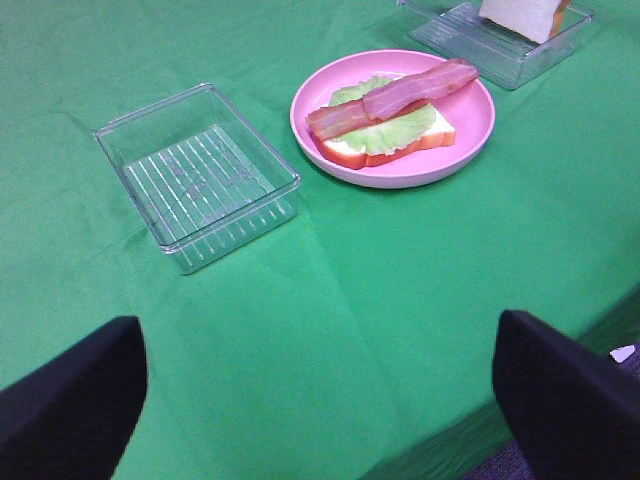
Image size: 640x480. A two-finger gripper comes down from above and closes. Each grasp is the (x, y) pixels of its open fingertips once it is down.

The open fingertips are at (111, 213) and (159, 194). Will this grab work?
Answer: Yes

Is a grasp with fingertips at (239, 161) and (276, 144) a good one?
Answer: Yes

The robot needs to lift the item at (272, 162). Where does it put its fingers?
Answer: [[231, 157], [273, 138]]

